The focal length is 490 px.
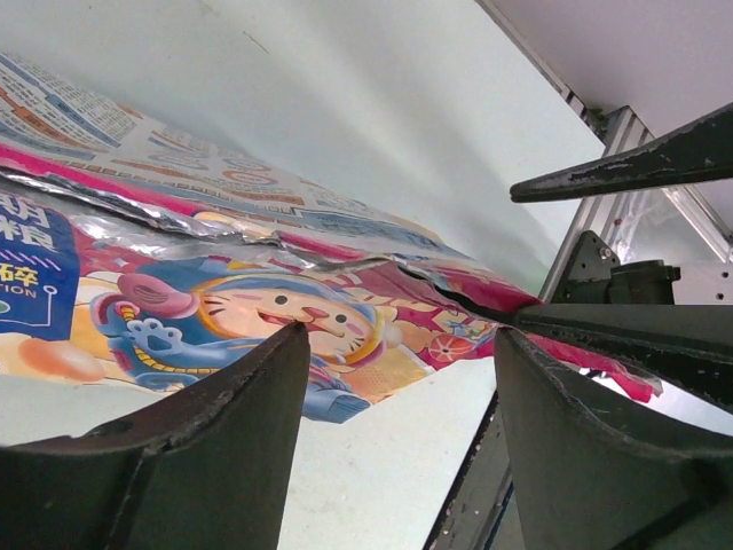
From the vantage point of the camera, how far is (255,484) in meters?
0.102

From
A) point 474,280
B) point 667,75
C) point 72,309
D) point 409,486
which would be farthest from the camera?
point 667,75

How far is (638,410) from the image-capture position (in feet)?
0.264

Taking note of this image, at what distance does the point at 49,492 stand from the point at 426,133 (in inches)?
19.74

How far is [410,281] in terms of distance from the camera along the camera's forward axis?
0.452 ft

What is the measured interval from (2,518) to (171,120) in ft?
1.335

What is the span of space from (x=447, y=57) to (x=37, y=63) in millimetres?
378

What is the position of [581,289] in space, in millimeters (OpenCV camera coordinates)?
(241, 16, 532)

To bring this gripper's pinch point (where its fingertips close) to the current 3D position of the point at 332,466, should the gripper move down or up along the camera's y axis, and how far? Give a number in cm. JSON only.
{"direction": "down", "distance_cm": 14.5}

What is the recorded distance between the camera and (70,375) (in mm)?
261

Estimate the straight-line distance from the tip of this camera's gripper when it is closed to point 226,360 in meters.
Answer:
0.124

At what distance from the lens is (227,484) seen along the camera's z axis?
0.087 metres

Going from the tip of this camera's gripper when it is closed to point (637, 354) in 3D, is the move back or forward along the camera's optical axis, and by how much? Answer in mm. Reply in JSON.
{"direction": "back", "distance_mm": 42}

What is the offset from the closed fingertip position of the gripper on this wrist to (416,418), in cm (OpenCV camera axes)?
(3.8, 11.7, 31.1)

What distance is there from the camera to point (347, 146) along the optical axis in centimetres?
47.0

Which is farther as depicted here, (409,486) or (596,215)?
(596,215)

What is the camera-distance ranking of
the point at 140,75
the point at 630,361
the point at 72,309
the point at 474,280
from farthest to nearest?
the point at 140,75 > the point at 72,309 > the point at 474,280 > the point at 630,361

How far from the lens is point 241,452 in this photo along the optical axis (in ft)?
0.306

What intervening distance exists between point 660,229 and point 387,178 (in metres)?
0.427

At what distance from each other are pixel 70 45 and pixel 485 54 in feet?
1.351

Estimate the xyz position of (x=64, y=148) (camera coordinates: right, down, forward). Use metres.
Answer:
(-0.108, -0.046, 0.184)

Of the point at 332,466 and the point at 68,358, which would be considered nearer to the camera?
the point at 68,358

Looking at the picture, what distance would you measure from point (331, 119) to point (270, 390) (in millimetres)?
394

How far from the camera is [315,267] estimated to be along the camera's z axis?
14.1 cm

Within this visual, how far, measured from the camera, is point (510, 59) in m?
0.582

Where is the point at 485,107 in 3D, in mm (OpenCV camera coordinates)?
(136, -192, 553)

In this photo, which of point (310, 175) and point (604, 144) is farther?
point (604, 144)
